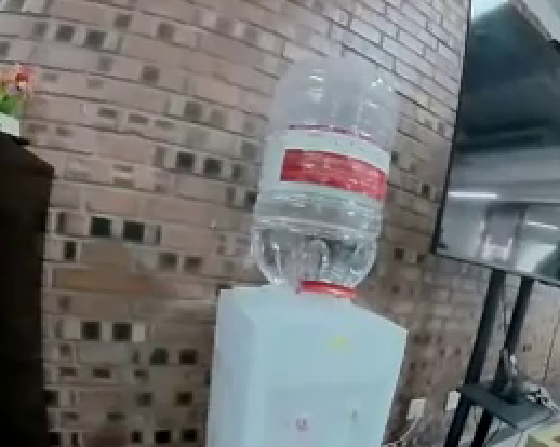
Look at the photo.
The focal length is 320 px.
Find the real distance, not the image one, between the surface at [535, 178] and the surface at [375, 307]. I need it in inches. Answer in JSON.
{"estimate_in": 25.2}
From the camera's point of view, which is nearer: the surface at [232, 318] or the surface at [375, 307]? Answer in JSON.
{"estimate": "surface at [232, 318]"}
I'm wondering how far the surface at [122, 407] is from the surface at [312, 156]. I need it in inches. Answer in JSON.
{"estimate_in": 30.5}
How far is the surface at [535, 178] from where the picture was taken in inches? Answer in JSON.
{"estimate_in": 29.4}
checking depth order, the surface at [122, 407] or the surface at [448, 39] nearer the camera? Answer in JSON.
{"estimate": "surface at [122, 407]"}
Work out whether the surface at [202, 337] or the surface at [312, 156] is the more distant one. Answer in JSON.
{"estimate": "surface at [202, 337]"}
